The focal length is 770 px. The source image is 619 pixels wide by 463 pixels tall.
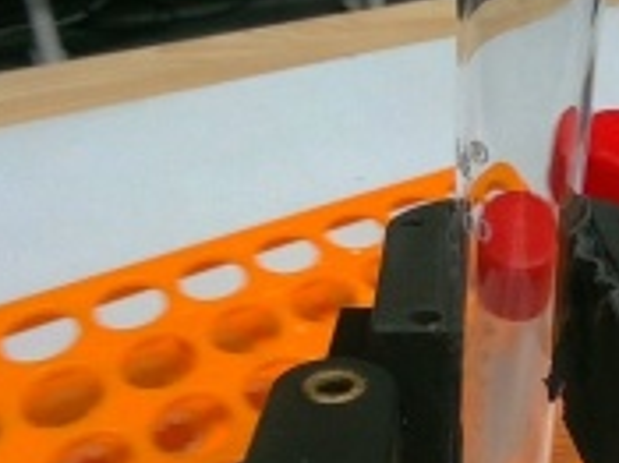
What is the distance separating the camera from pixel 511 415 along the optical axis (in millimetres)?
92

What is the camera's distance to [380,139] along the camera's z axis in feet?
1.201

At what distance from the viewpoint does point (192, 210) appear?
324 millimetres

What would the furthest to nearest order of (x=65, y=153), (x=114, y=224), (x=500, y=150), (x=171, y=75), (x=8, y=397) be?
(x=171, y=75) > (x=65, y=153) > (x=114, y=224) > (x=8, y=397) > (x=500, y=150)

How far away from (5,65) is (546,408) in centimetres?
184.9

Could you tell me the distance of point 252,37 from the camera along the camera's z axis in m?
0.501

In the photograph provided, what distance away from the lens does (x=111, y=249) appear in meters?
0.307

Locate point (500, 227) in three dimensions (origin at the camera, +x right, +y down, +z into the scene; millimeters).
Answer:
(20, 0, 76)

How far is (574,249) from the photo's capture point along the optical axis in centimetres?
8.0

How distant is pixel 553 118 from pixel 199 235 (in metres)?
0.250

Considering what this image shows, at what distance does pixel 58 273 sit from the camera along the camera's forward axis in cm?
29.7

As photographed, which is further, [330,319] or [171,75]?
[171,75]

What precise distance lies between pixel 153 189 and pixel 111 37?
1645mm

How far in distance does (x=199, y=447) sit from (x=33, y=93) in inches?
12.22

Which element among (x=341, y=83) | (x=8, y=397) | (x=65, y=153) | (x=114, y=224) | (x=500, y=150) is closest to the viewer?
(x=500, y=150)

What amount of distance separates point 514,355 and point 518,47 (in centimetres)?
3.6

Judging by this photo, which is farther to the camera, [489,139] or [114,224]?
[114,224]

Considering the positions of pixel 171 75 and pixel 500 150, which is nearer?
pixel 500 150

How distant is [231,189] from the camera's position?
1.101 ft

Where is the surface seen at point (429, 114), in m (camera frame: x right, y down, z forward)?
(0.061, -0.059, 0.384)

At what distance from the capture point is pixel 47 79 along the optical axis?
1.485 feet

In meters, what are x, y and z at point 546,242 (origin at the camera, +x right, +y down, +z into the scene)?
(0.025, 0.001, 0.077)

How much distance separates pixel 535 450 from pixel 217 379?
0.108m
